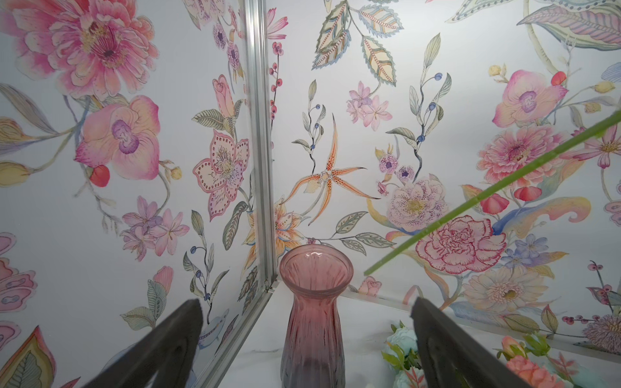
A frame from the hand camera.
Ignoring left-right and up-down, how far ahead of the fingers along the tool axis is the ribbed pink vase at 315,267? Close to 180 millimeters.
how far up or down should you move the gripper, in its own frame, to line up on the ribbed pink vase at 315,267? It's 158 millimeters down.
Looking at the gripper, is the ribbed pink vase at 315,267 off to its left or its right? Going by the photo, right.
